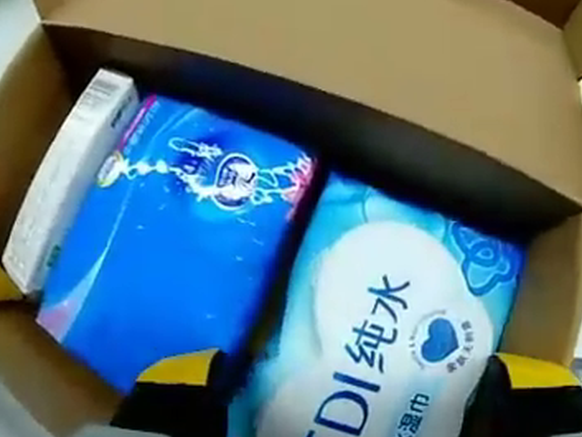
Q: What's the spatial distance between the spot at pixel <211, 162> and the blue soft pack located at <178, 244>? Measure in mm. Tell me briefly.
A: Just about 37 millimeters.
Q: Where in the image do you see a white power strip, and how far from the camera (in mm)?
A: I don't see a white power strip.
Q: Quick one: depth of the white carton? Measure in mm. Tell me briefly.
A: Maybe 143 millimeters.
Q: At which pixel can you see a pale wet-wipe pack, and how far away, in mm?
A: <368, 368>, 113 millimeters
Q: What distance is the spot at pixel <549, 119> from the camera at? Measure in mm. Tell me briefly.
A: 112 millimeters from the camera.
